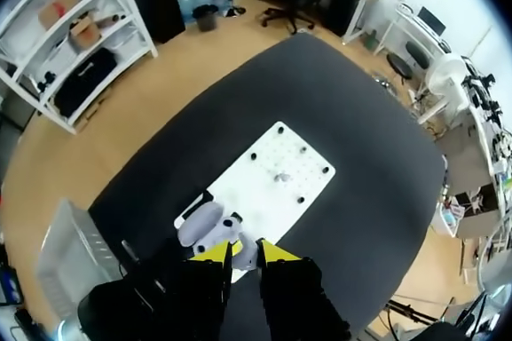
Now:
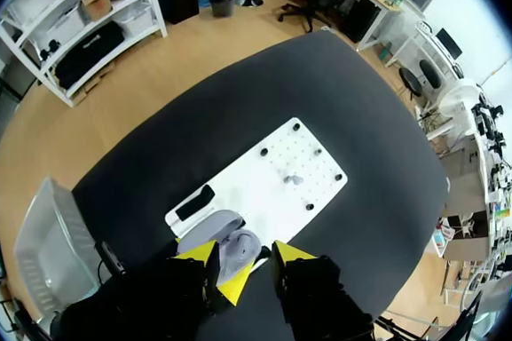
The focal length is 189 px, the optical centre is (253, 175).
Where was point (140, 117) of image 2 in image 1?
[142, 137]
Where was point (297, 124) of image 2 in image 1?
[281, 127]
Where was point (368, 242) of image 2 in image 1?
[364, 228]
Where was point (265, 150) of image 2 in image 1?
[254, 155]
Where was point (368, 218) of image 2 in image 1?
[360, 204]
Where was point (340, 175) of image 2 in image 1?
[327, 168]
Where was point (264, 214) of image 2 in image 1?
[260, 211]
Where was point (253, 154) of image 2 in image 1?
[244, 159]
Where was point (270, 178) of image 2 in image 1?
[261, 179]
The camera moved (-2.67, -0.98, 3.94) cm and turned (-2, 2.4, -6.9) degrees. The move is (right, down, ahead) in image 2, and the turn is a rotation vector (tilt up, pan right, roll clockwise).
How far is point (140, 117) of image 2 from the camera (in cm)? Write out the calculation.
Match in image 1: (142, 137)
Lens distortion: too large to triangulate
Depth by eye ≈ 111.5 cm
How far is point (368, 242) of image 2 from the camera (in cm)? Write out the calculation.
Match in image 1: (364, 228)
Lens distortion: too large to triangulate
Depth by eye ≈ 30.4 cm
